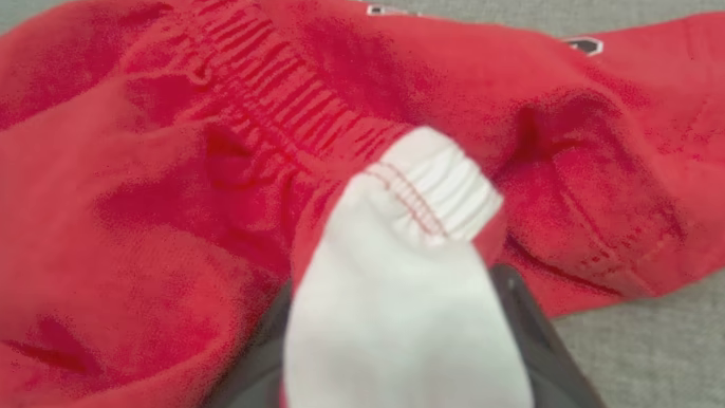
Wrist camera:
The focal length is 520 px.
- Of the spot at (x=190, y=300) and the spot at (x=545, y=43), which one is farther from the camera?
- It's the spot at (x=545, y=43).
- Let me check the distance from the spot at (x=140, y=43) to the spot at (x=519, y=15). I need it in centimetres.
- About 12.2 cm, straight-line.
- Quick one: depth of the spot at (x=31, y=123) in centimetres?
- Around 11.9 cm.
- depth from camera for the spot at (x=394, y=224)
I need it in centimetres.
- Roughly 9.3 cm.
